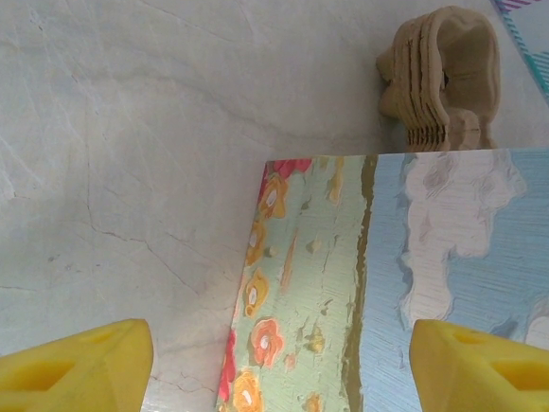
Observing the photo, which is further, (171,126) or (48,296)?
(171,126)

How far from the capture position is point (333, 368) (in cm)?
20.9

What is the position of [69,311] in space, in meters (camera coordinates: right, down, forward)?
(-0.133, 0.068, 0.242)

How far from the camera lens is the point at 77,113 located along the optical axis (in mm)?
235

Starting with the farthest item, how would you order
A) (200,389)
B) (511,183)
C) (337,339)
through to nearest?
1. (200,389)
2. (337,339)
3. (511,183)

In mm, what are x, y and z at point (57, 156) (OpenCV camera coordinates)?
(-136, -31, 231)

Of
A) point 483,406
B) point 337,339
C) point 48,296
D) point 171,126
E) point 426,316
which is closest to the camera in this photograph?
point 483,406

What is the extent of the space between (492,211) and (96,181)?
8.98 inches

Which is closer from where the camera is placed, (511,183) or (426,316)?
(511,183)

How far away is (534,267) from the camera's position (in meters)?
0.134

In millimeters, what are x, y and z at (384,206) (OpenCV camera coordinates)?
(60, 0, 200)

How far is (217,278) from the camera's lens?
29.6cm

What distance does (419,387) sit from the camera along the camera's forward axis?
8.9 cm

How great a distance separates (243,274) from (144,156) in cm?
12.2

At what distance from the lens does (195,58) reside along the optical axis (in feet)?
0.896

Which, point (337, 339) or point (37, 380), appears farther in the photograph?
point (337, 339)

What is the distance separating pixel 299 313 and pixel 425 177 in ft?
0.383

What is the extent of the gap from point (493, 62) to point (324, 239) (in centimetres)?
25.9

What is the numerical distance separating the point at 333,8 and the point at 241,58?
0.113 m

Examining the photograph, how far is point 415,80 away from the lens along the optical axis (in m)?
0.310

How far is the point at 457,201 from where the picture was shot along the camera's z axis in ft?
0.542

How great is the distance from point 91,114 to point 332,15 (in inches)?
9.07

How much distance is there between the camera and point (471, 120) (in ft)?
1.071
